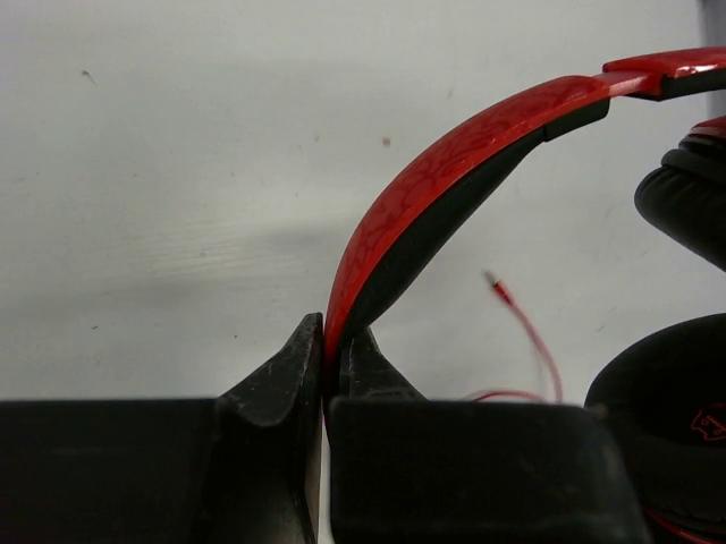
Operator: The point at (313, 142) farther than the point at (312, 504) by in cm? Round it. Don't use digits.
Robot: Twenty-three centimetres.
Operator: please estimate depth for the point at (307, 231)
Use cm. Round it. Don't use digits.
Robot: Thirty-two centimetres.
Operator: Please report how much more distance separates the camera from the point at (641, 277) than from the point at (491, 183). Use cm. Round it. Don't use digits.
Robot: Thirty-three centimetres.
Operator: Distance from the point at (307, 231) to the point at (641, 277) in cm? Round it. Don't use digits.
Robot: Thirty-three centimetres.
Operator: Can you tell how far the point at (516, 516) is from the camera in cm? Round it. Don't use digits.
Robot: Three centimetres.
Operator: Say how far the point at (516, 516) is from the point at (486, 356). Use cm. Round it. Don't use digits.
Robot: Thirty-six centimetres.
